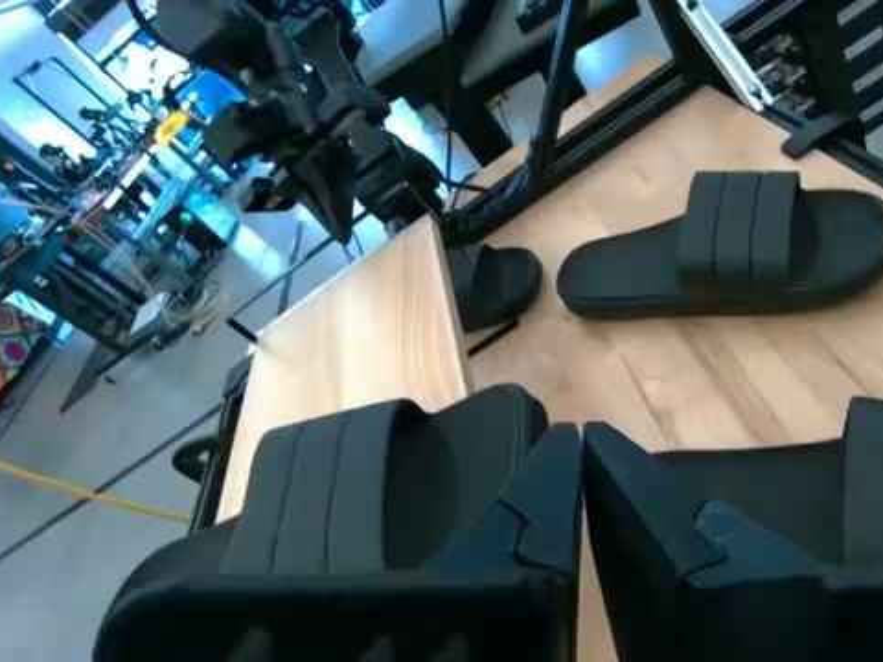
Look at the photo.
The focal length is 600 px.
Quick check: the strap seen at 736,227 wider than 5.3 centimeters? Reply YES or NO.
YES
